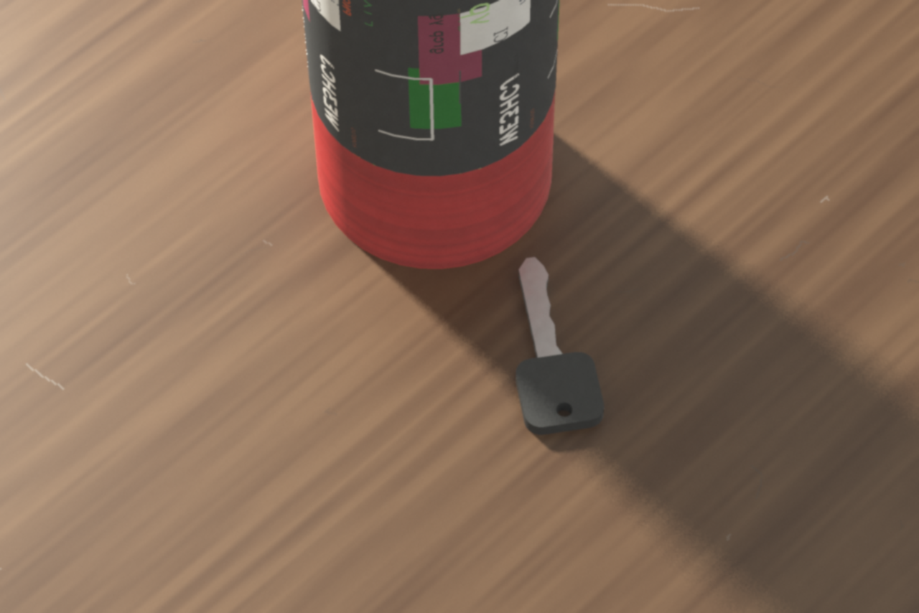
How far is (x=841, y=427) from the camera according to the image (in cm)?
61.1

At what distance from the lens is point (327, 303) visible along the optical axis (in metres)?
0.63

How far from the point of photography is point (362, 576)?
0.59 metres

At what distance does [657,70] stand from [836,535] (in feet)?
0.47

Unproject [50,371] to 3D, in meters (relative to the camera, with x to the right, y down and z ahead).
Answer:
(-0.100, 0.016, 0.620)

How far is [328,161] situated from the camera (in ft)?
2.04

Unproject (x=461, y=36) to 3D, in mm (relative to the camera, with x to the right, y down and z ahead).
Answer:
(0, -59, 559)

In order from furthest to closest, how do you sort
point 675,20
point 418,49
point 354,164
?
point 675,20, point 354,164, point 418,49

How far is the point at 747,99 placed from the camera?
66.4cm

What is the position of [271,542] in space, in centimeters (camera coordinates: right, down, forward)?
(-4.4, 5.5, 59.5)

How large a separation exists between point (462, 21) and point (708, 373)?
4.64 inches

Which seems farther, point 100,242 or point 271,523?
point 100,242

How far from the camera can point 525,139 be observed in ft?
1.99

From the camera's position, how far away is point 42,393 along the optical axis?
0.62m

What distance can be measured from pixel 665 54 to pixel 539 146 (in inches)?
2.79

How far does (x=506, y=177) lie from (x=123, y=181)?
10.4 centimetres

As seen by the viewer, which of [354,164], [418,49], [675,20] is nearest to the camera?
[418,49]

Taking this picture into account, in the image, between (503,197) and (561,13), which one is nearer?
(503,197)

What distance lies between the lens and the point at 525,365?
0.62m

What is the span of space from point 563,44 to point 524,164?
70mm

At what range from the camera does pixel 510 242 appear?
2.094 ft

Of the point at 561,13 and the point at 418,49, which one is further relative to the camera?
the point at 561,13

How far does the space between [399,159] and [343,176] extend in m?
0.03
